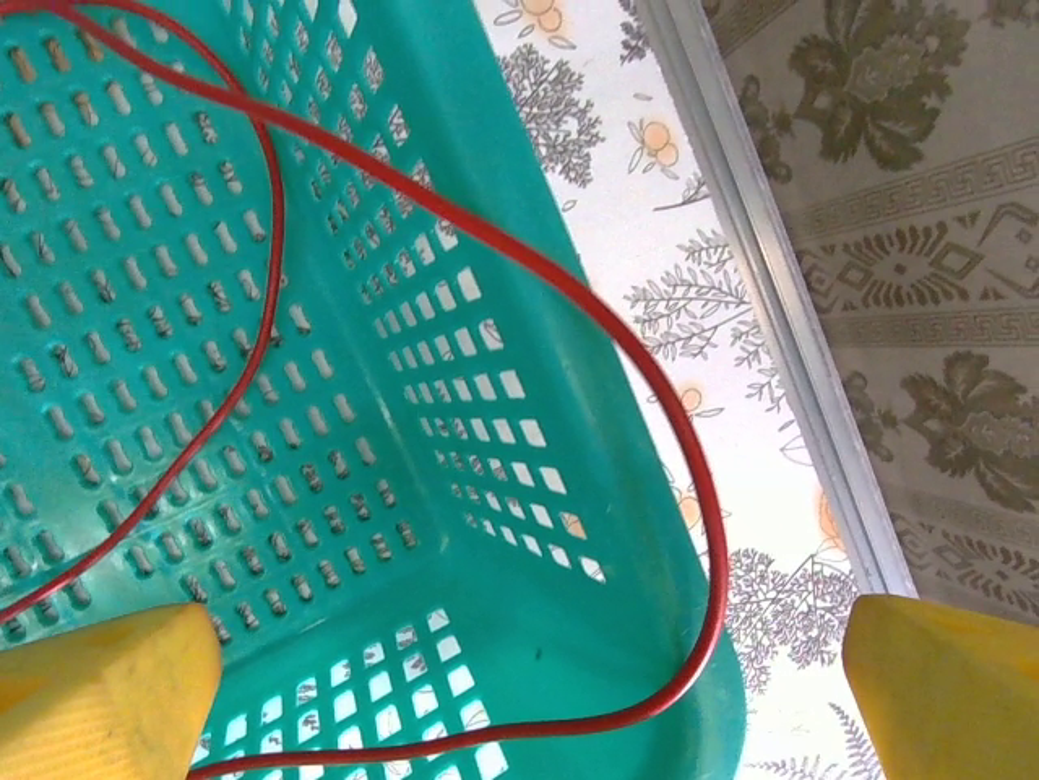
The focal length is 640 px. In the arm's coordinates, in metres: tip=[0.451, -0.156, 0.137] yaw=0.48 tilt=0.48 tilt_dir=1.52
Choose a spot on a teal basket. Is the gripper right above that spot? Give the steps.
Teal basket: pixel (427, 535)
Where the gripper would land: (438, 496)
Gap right in the picture: about -0.003 m
Gap up in the picture: about -0.014 m
Picture right, in the arm's axes = (cos(yaw), sin(yaw)) = (cos(0.48), sin(0.48)) = (0.887, 0.462)
Picture up, in the arm's axes = (-sin(yaw), cos(yaw)) = (-0.462, 0.887)
Move = gap right * picture right + gap up * picture up = -0.003 * (0.887, 0.462) + (-0.014) * (-0.462, 0.887) = (0.004, -0.014) m
Goal = tip + move = (0.451, -0.156) + (0.004, -0.014) = (0.455, -0.170) m
Distance to move = sqrt(0.004^2 + (-0.014)^2) = 0.015 m
Lined up (within 0.02 m)? 0.015 < 0.02, so yes
